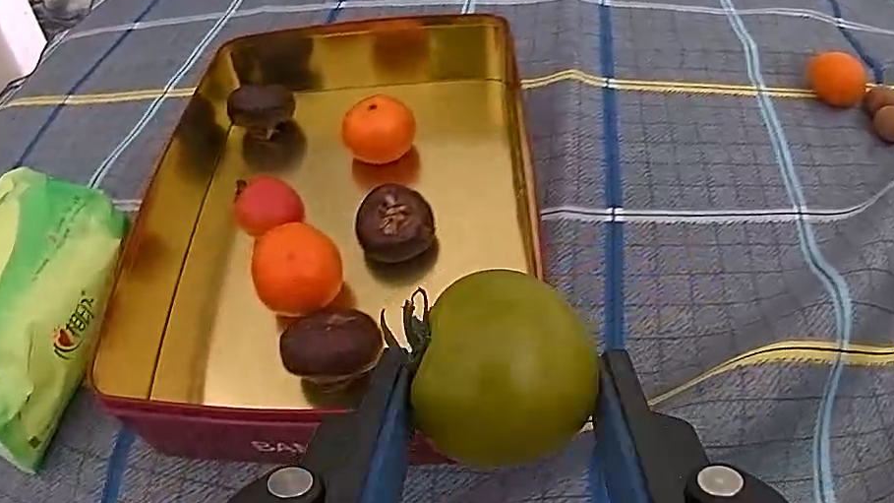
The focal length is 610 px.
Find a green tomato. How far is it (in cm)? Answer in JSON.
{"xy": [505, 368], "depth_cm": 9.7}
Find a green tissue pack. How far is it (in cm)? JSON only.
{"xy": [10, 312], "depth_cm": 19.4}
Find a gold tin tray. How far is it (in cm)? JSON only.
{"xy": [470, 56], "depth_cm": 35.9}
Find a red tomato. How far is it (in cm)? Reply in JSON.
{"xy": [268, 206], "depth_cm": 27.0}
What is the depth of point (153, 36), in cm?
44.0
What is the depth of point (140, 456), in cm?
21.0
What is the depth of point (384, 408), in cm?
9.3
